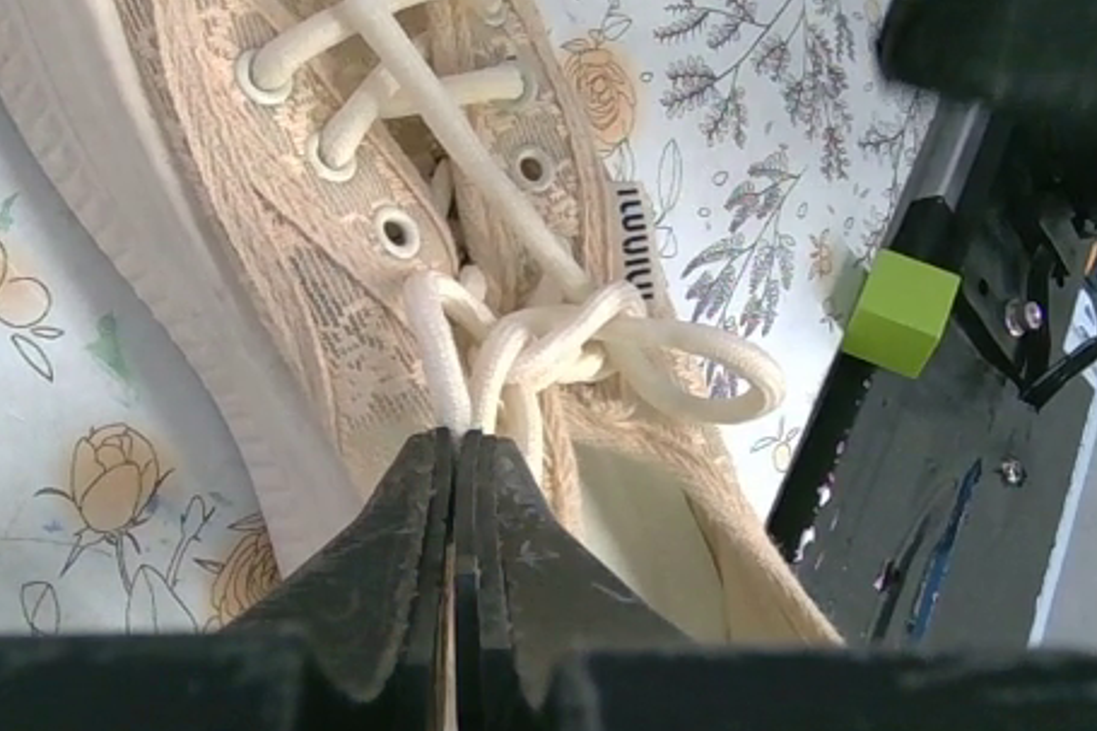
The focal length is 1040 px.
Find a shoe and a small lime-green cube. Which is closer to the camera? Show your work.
Shoe: at (309, 136), depth ~ 15.9 cm
Small lime-green cube: at (900, 317), depth ~ 31.0 cm
Comparison: 15.9 < 31.0
Closer: shoe
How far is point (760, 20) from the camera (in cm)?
31.5
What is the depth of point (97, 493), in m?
0.186
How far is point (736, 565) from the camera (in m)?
0.188
